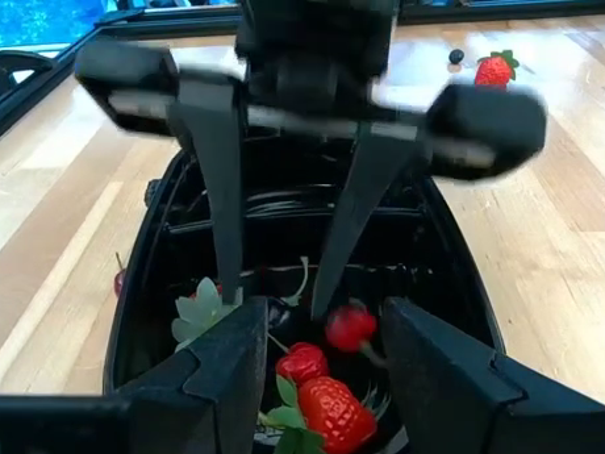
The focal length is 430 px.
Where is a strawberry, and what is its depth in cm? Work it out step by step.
Position in the image: (497, 66)
Edge pixels: (479, 65), (514, 71)
Size in pixels = √((514 − 479)² + (71 − 65)²) = 36 px
Real size ≈ 3.3 cm
Distance from the camera = focal length × real size ÷ size in pixels = 430 × 3.3 ÷ 36 = 39.4 cm
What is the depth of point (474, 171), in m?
0.197
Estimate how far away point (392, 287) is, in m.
0.236
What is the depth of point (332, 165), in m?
0.296
